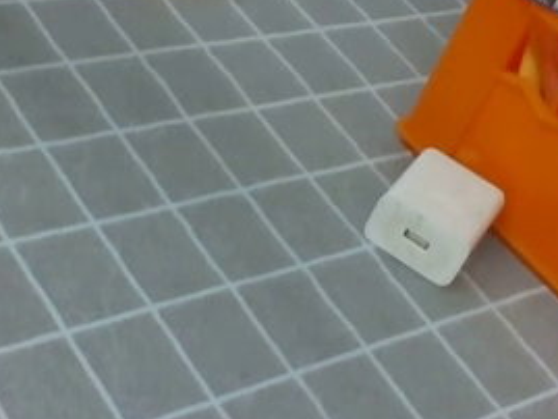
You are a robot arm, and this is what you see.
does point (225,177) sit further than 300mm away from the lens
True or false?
true

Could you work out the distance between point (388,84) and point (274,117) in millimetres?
80

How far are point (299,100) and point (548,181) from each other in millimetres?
126

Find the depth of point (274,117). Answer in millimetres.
607

